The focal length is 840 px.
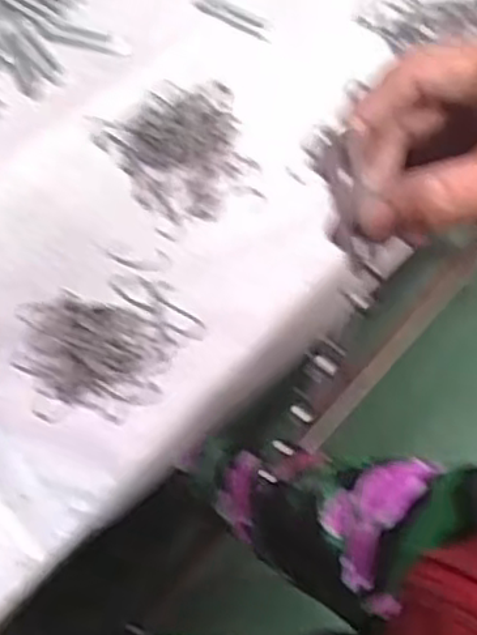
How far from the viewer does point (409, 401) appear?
1.338m

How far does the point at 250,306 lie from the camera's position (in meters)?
0.484

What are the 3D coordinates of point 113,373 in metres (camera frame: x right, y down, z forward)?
(-0.069, 0.030, 0.464)

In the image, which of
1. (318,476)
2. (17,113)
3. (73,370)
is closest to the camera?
(73,370)

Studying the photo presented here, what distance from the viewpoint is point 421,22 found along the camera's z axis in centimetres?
57.5

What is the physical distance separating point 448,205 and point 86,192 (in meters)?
0.299

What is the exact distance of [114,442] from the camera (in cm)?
45.0

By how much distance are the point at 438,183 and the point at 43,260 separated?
289 mm

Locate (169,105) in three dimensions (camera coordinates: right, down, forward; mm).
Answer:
(-45, -137, 532)

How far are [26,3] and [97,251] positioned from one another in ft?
0.683

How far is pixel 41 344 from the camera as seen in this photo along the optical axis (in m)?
0.469

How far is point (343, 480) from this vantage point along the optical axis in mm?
720

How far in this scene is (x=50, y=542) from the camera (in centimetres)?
43.3

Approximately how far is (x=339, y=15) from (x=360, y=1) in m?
0.019

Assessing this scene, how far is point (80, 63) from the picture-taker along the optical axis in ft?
1.811

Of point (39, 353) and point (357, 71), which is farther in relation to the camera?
point (357, 71)

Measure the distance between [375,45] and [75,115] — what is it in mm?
209

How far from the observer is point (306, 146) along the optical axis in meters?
0.527

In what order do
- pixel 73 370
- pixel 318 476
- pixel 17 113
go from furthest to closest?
pixel 318 476
pixel 17 113
pixel 73 370

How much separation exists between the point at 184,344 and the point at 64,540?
4.74 inches

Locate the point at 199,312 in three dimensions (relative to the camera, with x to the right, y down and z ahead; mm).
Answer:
(-23, -3, 481)

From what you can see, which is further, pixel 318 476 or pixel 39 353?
pixel 318 476

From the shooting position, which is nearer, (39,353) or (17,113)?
(39,353)
